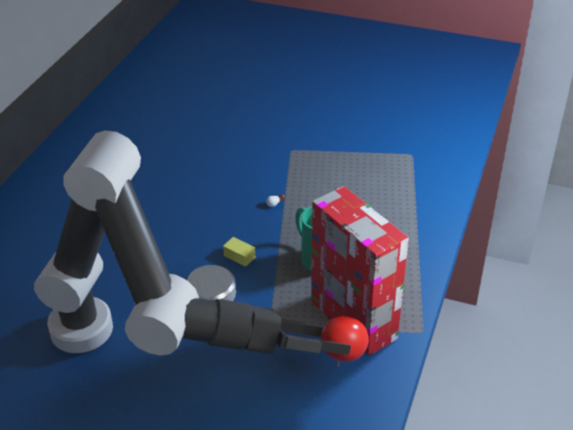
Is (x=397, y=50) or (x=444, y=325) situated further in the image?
(x=444, y=325)

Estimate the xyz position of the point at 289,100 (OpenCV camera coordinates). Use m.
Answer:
(0.007, -0.255, 1.960)

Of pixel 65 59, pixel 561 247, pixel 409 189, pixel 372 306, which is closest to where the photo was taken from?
pixel 372 306

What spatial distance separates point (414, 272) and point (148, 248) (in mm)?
546

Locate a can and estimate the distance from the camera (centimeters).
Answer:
(213, 282), 147.4 centimeters

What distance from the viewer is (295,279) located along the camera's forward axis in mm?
1528

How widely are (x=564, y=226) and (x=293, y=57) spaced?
1.377m

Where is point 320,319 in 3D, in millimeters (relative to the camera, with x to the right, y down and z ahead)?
(56, 173, 1455)

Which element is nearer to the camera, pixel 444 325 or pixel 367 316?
pixel 367 316

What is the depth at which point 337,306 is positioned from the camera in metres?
1.415

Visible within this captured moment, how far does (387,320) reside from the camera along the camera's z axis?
4.489ft

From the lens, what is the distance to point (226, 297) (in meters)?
1.459

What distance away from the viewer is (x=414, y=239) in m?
1.603

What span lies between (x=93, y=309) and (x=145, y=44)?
952 mm

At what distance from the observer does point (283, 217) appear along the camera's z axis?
1.655 m

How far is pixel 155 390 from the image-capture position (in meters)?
1.346

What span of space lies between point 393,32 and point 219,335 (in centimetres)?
122.3

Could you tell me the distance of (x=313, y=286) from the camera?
145.5 centimetres
